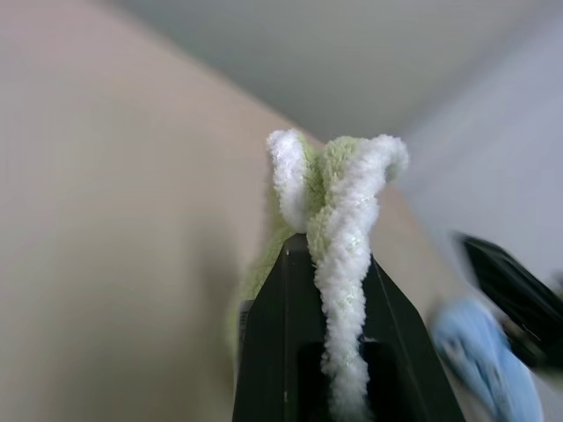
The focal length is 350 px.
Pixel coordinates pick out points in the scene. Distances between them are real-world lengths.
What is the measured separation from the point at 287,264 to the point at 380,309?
0.74 inches

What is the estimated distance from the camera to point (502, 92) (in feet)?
2.773

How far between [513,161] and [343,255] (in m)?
0.930

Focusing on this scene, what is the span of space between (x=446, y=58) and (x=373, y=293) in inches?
34.83

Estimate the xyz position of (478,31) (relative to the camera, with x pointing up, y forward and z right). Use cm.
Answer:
(39.9, 75.5, 43.0)

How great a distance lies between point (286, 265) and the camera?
2.64 inches

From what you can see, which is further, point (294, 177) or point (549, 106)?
point (549, 106)

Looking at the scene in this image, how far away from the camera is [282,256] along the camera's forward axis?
0.069 metres

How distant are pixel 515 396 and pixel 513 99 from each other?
0.724m

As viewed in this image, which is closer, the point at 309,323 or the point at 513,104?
the point at 309,323

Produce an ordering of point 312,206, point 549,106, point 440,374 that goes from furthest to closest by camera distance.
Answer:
point 549,106, point 312,206, point 440,374

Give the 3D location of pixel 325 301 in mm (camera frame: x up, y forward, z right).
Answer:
(-16, 62, 8)

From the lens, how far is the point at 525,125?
0.802 metres

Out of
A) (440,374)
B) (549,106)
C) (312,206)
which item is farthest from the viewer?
(549,106)

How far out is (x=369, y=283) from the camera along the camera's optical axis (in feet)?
0.213

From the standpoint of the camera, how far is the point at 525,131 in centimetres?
80.1

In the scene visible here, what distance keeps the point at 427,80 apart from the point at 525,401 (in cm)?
69.1

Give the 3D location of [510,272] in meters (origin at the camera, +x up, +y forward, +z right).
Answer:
(-0.036, 0.208, 0.138)

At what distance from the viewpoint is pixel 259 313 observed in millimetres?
61

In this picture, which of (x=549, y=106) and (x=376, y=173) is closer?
(x=376, y=173)

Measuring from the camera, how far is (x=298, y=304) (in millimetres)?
61

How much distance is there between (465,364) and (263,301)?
41.9cm

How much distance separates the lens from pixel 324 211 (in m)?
0.070
